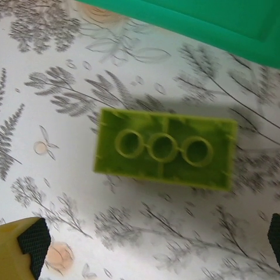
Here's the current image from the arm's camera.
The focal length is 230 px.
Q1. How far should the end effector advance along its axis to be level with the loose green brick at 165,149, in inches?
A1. 1.1 in along the approach axis.

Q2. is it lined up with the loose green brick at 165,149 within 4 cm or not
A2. yes

